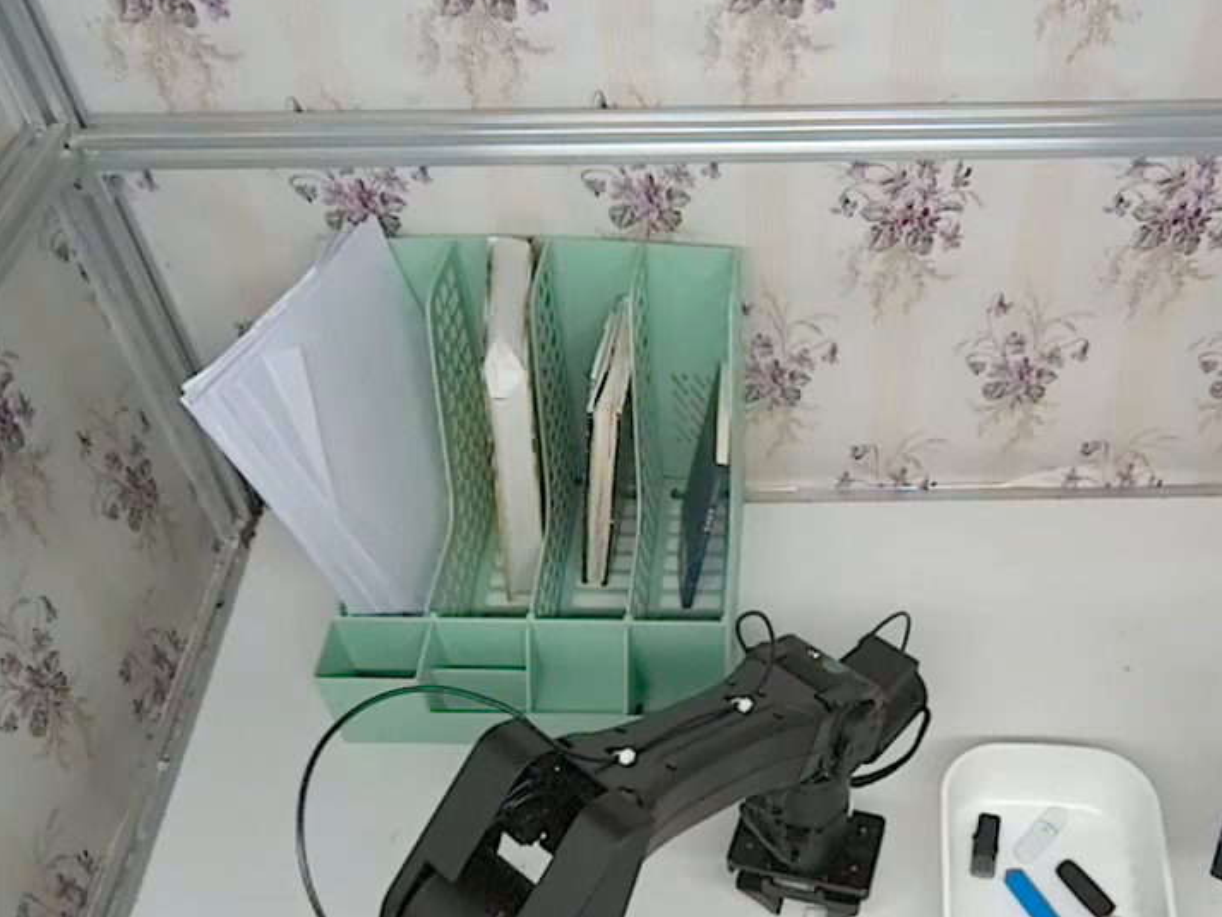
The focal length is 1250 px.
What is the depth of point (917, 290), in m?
1.117
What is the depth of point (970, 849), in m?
0.976
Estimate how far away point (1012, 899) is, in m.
0.955
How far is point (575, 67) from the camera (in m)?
0.957
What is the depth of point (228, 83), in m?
0.948
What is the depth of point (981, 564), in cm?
123.6
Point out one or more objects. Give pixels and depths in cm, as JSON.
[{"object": "beige notebook in organizer", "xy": [607, 470], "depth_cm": 104.3}, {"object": "white paper stack", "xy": [326, 401], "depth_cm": 96.5}, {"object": "white book in organizer", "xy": [508, 371], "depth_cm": 94.0}]
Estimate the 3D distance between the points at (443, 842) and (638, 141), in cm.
62.5
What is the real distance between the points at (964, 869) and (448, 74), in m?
0.726
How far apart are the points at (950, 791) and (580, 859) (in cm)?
45.7
